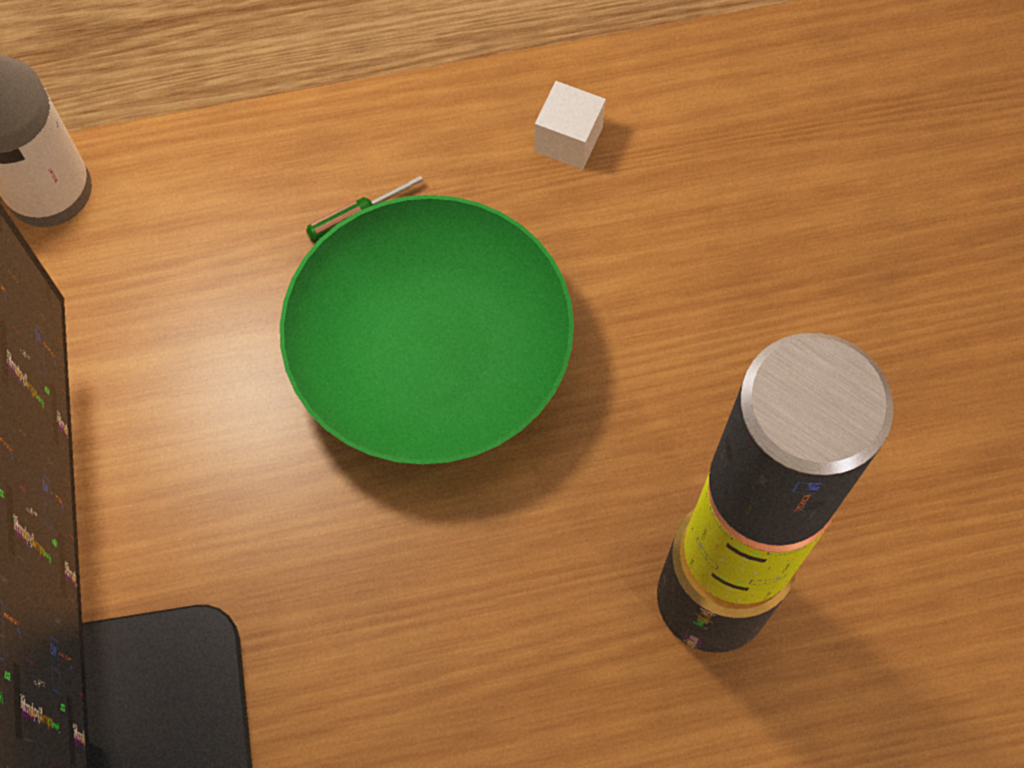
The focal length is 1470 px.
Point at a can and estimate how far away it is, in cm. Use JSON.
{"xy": [799, 437], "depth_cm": 62.8}
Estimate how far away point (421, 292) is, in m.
1.040
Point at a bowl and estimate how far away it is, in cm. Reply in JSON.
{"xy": [426, 329], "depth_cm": 103.0}
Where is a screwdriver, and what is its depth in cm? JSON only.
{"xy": [350, 209], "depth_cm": 105.2}
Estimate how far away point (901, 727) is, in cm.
93.2
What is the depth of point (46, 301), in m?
0.909
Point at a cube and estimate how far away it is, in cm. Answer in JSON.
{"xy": [569, 125], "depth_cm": 105.0}
